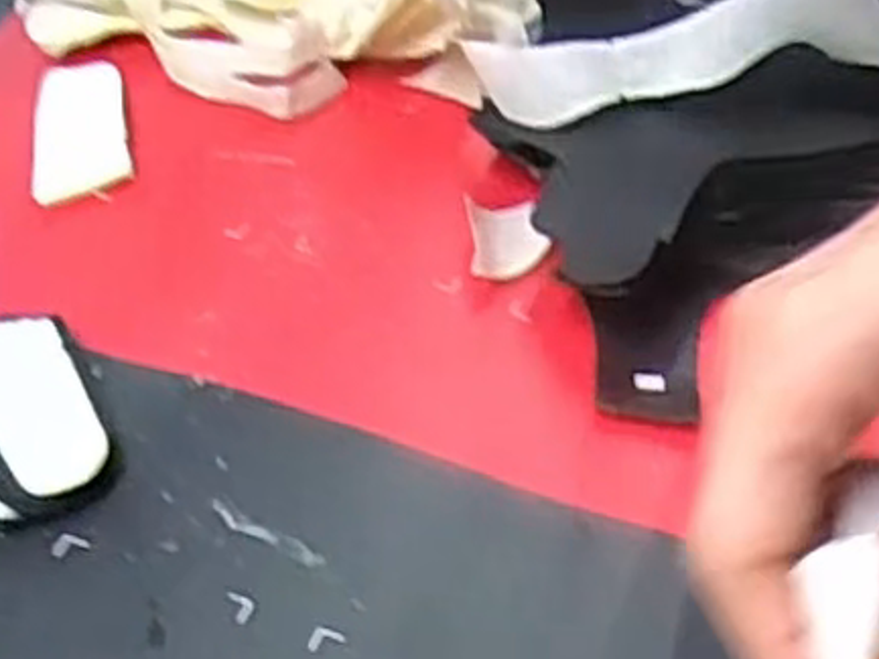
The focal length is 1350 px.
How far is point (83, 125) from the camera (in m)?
0.446
